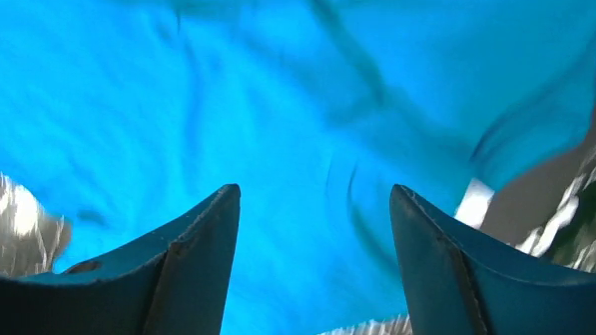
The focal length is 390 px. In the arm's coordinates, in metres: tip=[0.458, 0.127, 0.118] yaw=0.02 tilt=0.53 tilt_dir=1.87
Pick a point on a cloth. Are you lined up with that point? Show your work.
Cloth: pixel (278, 46)
Going straight down, the gripper lands at: (342, 115)
Gap right in the image: about -0.038 m
Gap up in the image: about 0.042 m
Image right, in the arm's axes = (cos(yaw), sin(yaw)) = (cos(0.02), sin(0.02)) = (1.000, 0.020)
Image up, in the arm's axes = (-sin(yaw), cos(yaw)) = (-0.020, 1.000)
Move = gap right * image right + gap up * image up = -0.038 * (1.000, 0.020) + 0.042 * (-0.020, 1.000) = (-0.039, 0.041) m
Goal = tip + move = (0.458, 0.127) + (-0.039, 0.041) = (0.419, 0.168) m
Distance to move = sqrt((-0.039)^2 + 0.041^2) = 0.057 m
Lined up (within 0.02 m)? 0.057 >= 0.02, so no
